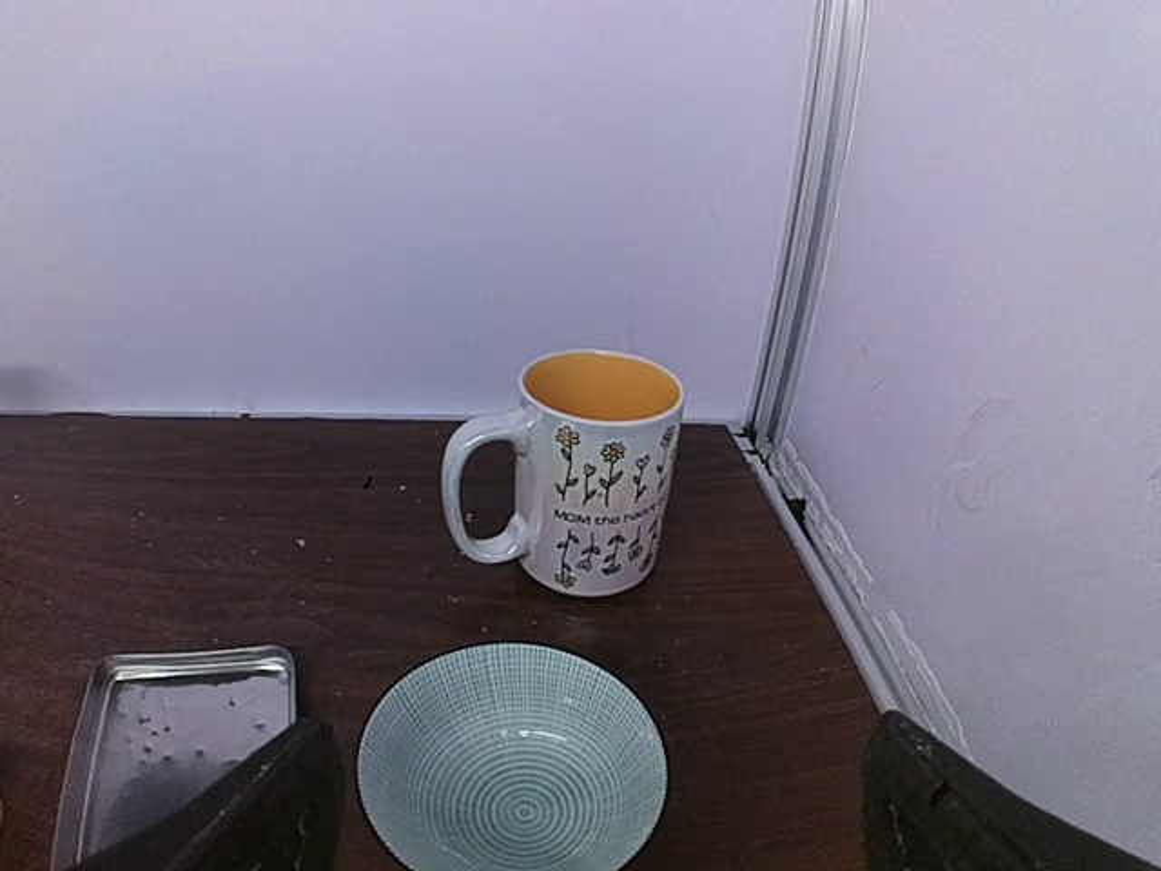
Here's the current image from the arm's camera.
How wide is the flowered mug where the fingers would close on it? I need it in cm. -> 11.5 centimeters
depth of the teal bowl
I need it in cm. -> 23.3 centimeters
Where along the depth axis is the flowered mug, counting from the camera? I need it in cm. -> 28.2 centimeters
